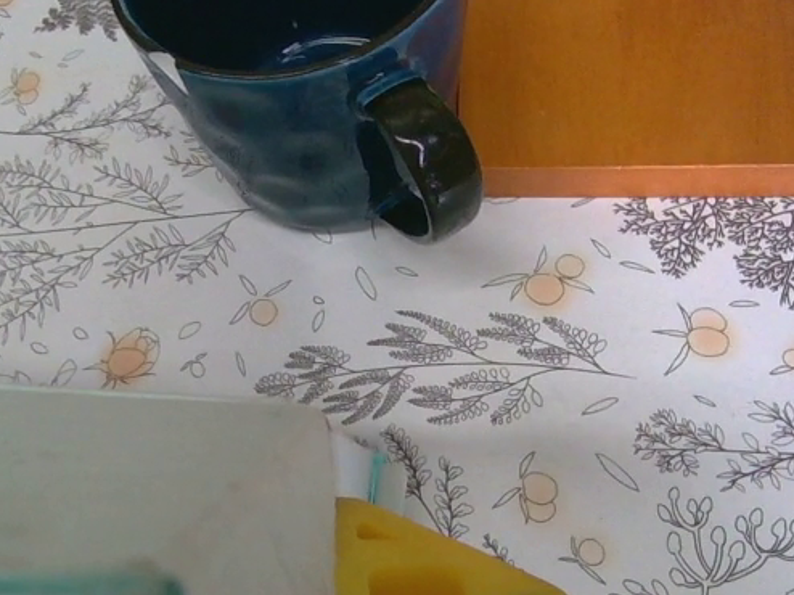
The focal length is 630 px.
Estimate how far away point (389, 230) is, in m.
0.211
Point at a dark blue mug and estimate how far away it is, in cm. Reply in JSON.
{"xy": [299, 34], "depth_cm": 22.4}
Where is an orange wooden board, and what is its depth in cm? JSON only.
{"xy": [646, 65], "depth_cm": 19.7}
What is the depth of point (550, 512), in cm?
17.4
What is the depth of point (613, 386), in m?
0.182
